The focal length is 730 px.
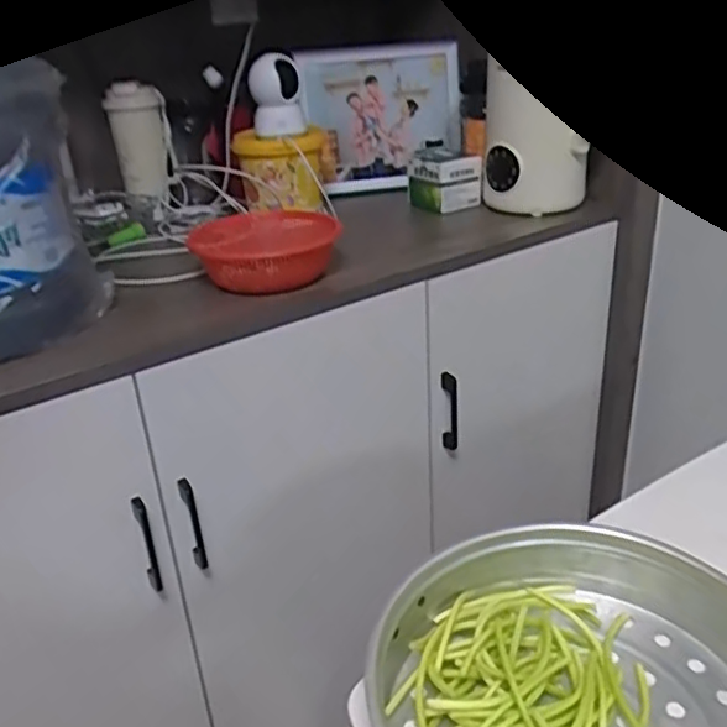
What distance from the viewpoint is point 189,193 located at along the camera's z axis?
1.218 m

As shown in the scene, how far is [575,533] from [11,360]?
541 mm

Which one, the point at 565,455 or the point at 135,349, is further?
the point at 565,455

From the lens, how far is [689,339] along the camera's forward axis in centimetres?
120.3

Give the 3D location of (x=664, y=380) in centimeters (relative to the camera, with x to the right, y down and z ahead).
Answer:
(51.0, 2.8, 122.9)

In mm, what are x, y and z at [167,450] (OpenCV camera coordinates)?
(-206, 92, 762)

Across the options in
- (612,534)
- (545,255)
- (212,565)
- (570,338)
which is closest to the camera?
(612,534)

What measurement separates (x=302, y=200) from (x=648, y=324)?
1.973 feet

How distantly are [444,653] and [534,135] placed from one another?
746mm

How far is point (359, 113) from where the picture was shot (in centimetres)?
122.6

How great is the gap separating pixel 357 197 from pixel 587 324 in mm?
423

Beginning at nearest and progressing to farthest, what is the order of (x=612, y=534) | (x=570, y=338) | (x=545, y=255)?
(x=612, y=534) → (x=545, y=255) → (x=570, y=338)

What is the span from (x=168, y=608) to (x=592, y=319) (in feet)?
2.462

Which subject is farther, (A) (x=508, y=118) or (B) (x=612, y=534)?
(A) (x=508, y=118)

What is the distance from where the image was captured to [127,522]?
0.775 meters

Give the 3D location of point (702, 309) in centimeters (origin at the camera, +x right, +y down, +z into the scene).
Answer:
(55.3, -8.8, 118.2)

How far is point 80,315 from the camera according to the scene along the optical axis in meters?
0.781

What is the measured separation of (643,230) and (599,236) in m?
0.085

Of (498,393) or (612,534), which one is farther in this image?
(498,393)

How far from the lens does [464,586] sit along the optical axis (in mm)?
552

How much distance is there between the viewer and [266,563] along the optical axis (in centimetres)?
91.0

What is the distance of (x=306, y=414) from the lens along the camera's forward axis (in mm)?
881

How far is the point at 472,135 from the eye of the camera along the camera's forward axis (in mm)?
1126
